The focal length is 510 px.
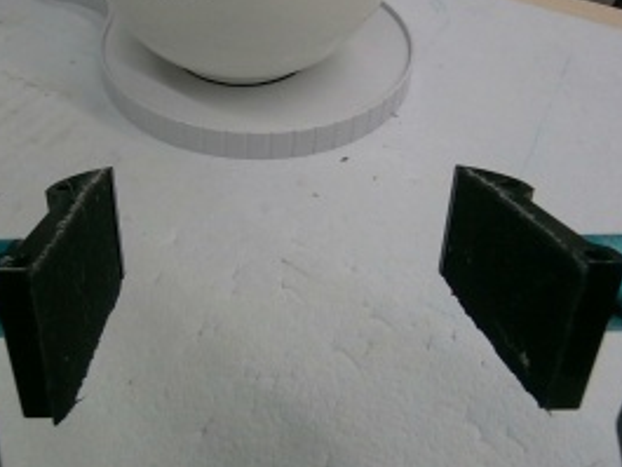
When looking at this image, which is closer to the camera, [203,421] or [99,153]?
[203,421]

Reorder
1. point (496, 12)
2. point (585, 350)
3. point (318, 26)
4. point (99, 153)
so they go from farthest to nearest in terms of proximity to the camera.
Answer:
point (496, 12), point (99, 153), point (318, 26), point (585, 350)

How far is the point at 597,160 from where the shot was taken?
0.255m

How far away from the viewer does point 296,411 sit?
0.530 feet

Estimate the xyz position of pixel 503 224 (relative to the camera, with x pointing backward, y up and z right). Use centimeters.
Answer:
(-9.6, 0.2, 3.4)

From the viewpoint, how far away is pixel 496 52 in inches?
12.15

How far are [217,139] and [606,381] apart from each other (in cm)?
17.1

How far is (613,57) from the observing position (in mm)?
316

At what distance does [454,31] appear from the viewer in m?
0.320

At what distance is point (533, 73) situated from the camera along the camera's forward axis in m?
0.297

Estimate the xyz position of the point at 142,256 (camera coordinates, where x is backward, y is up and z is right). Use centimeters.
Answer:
(-19.1, -0.9, -6.6)

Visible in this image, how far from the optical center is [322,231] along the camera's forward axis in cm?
20.9

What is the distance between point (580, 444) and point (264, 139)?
0.159m

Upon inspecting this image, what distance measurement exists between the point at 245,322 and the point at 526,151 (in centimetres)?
16.0

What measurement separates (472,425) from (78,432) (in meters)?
0.122

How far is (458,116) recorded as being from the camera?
0.267 metres

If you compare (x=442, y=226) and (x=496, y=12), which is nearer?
(x=442, y=226)

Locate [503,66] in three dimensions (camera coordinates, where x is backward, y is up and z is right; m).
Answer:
(-0.299, 0.093, 0.106)

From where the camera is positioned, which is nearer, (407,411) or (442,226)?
(407,411)

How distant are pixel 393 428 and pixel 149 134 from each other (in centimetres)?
16.5

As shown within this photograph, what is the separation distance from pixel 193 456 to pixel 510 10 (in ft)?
1.072

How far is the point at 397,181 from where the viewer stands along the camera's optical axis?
9.13 inches

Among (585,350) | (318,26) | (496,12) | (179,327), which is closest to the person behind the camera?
(585,350)
